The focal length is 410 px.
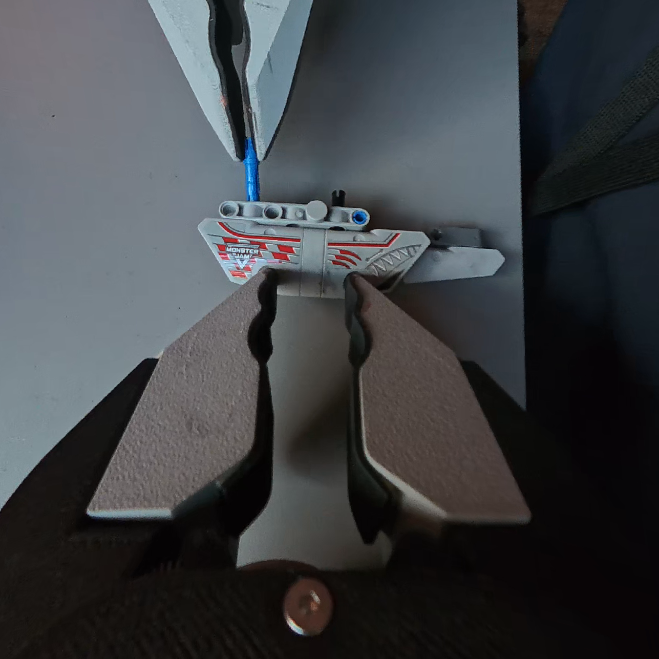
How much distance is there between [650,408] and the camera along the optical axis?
0.13 meters

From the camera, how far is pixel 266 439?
0.08m

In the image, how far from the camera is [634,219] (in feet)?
0.45

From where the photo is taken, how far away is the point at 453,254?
159mm

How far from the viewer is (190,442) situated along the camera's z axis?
7.4 cm

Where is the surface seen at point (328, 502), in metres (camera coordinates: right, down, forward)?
(0.000, 0.059, 0.142)

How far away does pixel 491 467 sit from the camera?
7.2 centimetres

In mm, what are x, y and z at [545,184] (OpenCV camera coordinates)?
(89, -61, 173)

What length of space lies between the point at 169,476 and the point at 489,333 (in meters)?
0.13

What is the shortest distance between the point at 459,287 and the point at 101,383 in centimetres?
14.0

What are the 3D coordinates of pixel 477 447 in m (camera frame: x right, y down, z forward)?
(0.026, 0.021, 0.076)

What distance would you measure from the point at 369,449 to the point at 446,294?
0.10m

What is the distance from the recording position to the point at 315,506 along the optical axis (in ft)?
0.47

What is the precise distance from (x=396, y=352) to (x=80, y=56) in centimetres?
20.1

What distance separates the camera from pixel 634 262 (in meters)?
0.14

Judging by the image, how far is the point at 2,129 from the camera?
0.17 m

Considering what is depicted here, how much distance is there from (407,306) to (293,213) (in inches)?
2.23

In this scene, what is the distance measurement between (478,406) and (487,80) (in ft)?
0.58
